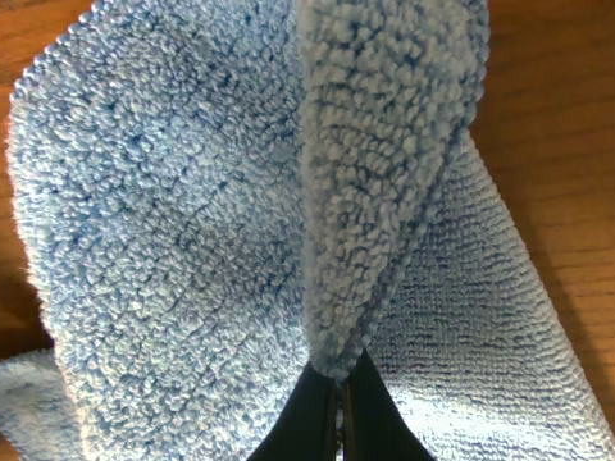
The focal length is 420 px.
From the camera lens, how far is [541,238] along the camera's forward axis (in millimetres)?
85

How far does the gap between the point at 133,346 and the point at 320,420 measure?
5.7 centimetres

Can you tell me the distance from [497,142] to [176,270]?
0.242 ft

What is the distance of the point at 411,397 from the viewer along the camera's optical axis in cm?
9.7

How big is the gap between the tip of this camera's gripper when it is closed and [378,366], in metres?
0.011

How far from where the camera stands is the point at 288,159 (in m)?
0.083

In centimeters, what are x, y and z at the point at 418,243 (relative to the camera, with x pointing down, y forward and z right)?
(0.3, 8.2, 2.2)

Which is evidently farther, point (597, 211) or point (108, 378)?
point (108, 378)

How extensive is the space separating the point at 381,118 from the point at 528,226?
40 mm

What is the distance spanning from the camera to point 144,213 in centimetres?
9.2

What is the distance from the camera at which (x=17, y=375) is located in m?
0.130

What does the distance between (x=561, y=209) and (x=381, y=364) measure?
0.169 feet

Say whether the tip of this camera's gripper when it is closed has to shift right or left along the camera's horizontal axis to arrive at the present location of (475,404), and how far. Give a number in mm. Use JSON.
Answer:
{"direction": "right", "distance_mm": 33}

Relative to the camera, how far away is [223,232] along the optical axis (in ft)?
0.300

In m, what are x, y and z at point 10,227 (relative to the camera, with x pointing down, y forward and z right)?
(-0.001, 0.117, -0.080)

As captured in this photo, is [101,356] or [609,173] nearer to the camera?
[609,173]

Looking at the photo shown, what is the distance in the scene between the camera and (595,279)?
0.279ft

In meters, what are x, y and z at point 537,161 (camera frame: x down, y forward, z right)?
(-0.014, 0.080, 0.046)

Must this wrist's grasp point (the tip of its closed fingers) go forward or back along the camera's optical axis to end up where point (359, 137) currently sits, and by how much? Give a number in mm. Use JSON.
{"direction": "back", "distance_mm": 20}

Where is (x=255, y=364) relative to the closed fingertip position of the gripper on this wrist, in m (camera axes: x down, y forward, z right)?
(-0.003, 0.005, -0.018)

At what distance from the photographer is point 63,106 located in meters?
0.087

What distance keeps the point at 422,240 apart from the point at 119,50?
0.232 ft

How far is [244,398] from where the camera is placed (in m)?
0.102

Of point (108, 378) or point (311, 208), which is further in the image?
point (108, 378)

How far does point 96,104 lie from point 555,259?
101 millimetres
